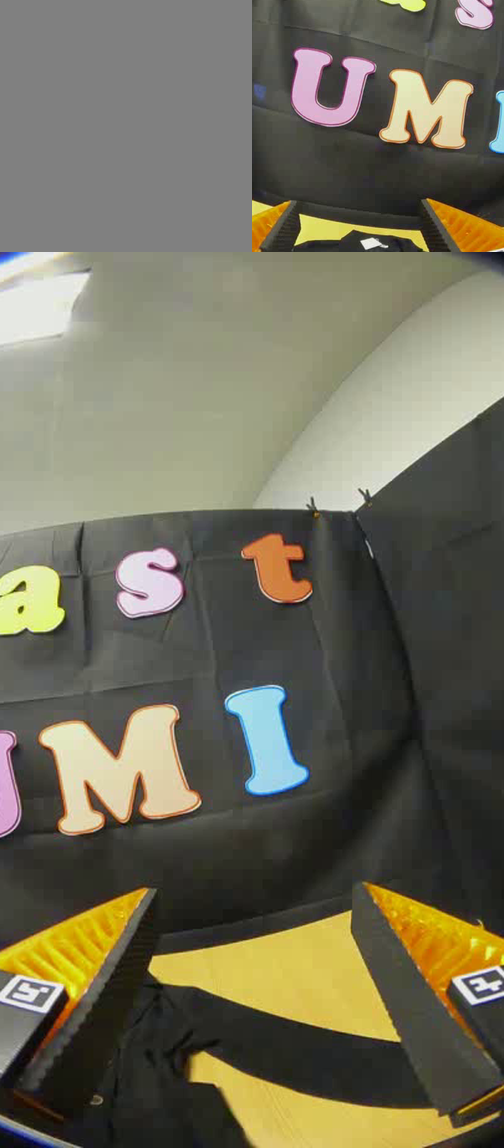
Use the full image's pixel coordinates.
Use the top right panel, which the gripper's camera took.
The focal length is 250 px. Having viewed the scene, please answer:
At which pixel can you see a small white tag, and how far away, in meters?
[372, 244], 0.562 meters

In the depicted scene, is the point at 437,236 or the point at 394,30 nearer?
the point at 437,236

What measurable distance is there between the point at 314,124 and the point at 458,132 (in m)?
0.517

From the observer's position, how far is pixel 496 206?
892 mm

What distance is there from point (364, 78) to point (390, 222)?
62.5 cm

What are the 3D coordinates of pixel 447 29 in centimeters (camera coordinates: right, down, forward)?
(27.6, -41.2, 81.9)

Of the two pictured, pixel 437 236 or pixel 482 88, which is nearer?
pixel 437 236

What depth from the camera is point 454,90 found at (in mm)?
827

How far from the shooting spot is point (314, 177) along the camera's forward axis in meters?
0.829

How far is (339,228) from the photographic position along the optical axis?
0.653 meters

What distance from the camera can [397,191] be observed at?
2.790 ft

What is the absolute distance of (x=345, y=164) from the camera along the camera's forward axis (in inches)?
32.68

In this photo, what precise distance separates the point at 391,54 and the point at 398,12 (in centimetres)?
20.1

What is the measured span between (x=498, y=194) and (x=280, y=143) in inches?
35.14

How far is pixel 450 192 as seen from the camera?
862mm

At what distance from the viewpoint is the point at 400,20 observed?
2.672 feet

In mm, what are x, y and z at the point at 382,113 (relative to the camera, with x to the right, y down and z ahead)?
(15, -48, 821)

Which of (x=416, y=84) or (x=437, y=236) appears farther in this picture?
(x=416, y=84)
